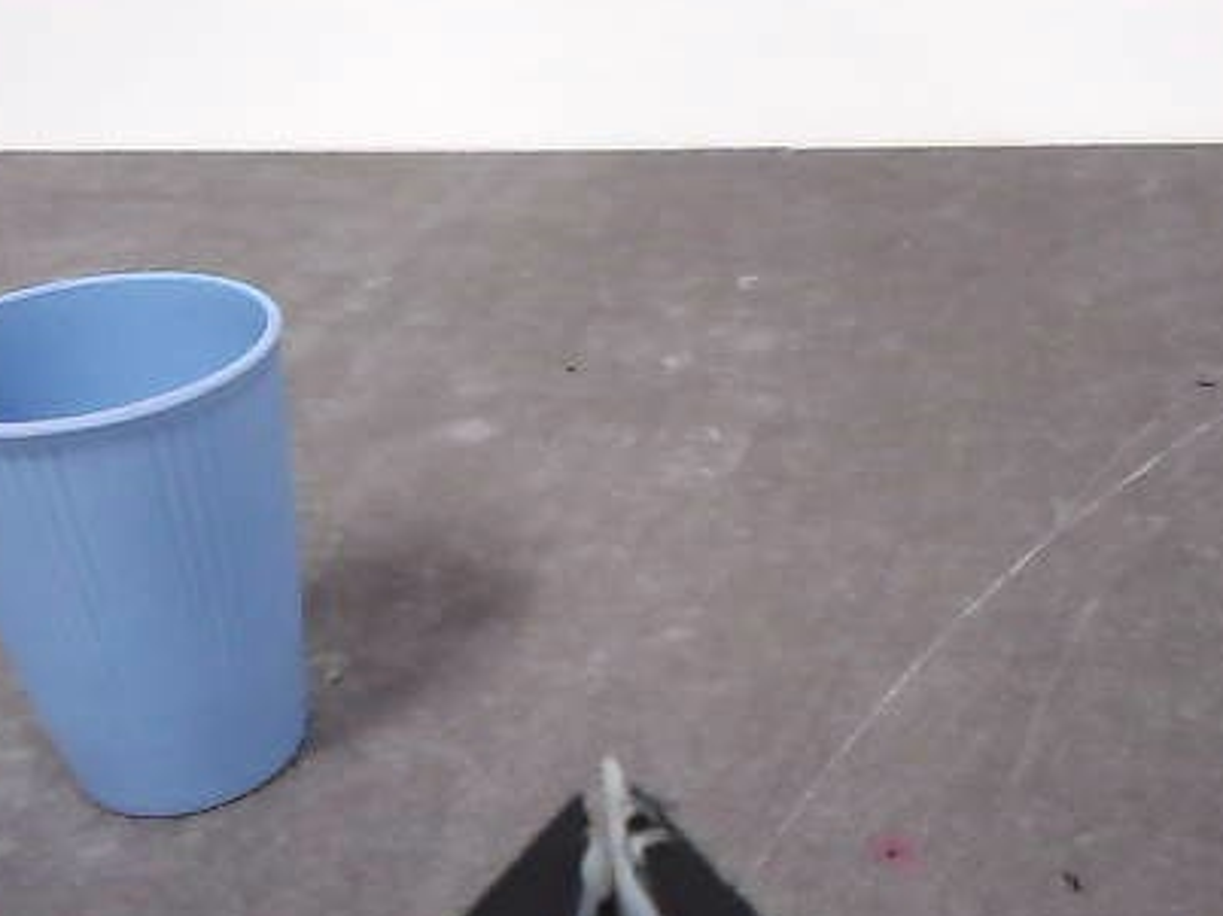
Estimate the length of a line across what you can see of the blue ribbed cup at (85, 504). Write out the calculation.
True span ≈ 12.2 cm
Opposite edges: (67, 282), (110, 807)
Apparent span = sqrt((110 - 67)^2 + (807 - 282)^2) = 527 px
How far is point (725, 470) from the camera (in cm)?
44.5
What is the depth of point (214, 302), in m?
0.317
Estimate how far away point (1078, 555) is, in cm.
38.7
